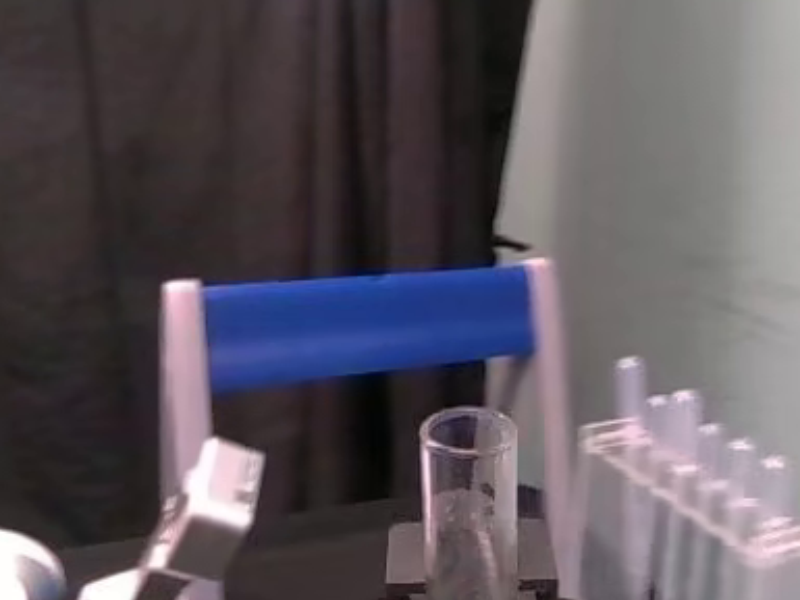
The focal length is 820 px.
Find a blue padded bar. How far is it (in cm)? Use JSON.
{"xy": [321, 329], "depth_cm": 58.5}
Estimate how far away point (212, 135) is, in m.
1.19
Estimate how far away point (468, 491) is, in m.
0.14
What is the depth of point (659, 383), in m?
1.12
